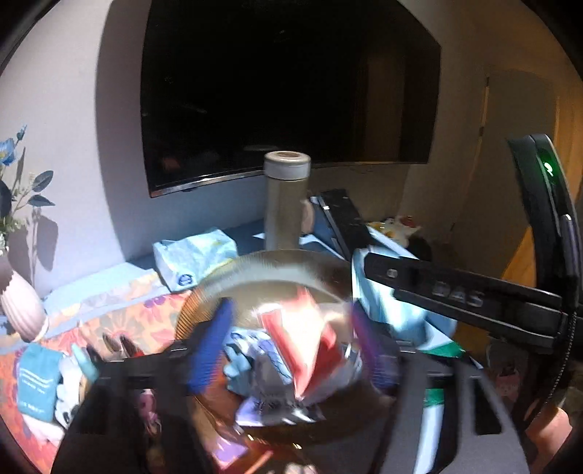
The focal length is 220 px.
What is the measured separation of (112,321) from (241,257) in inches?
9.33

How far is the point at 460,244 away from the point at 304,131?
7.743ft

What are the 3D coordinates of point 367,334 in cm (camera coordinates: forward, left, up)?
(8.9, -3.5, -4.0)

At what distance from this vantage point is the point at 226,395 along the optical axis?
0.199m

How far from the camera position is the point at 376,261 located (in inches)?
5.91

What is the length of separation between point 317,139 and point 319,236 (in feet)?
0.707

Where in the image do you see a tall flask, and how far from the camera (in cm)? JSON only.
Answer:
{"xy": [286, 204], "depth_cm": 35.3}

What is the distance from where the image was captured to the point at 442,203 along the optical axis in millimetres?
1624

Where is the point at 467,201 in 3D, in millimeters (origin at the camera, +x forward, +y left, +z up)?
(1718, -1807, 432)

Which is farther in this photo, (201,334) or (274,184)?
(274,184)

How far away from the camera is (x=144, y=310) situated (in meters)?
0.281

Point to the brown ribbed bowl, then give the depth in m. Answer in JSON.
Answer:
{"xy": [226, 277], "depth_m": 0.304}

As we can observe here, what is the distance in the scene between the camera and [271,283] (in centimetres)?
35.7

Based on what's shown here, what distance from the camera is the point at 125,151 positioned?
0.287m

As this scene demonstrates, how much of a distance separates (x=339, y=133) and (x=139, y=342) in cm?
52.3

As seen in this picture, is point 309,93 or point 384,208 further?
point 384,208

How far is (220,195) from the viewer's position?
0.458m

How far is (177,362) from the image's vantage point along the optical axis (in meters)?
0.069

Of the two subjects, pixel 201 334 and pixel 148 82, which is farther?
pixel 148 82
